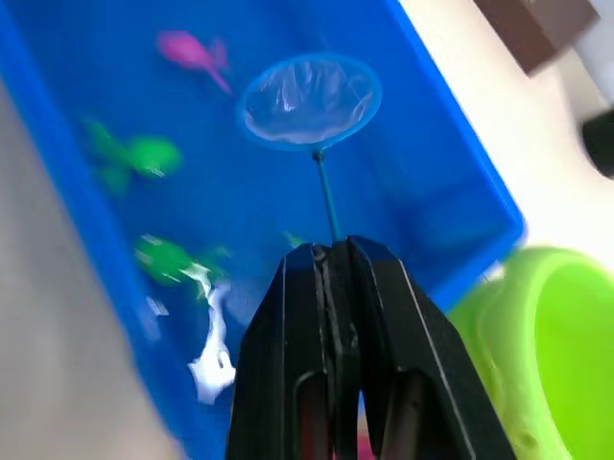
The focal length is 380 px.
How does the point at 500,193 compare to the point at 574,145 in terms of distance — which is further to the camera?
the point at 574,145

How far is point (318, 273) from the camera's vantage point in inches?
2.93

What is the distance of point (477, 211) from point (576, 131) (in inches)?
13.82

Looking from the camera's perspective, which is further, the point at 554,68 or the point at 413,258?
the point at 554,68

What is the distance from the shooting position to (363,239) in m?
0.086

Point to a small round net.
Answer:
(307, 100)

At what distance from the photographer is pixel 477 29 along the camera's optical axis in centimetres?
42.9

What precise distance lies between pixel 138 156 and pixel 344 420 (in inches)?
6.18

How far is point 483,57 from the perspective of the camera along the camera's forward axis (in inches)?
16.39

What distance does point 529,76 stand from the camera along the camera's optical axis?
0.450m

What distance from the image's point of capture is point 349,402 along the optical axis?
0.064m

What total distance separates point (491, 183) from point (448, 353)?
7.18 inches

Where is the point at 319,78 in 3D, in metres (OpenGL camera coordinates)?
(0.007, 0.076, -0.190)

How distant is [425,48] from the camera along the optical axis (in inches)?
8.83

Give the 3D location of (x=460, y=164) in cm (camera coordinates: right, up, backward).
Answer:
(9.3, 3.9, -22.6)

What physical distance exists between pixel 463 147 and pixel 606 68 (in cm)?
47.0

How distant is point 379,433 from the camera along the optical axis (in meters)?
0.063

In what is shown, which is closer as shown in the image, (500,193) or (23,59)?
(23,59)
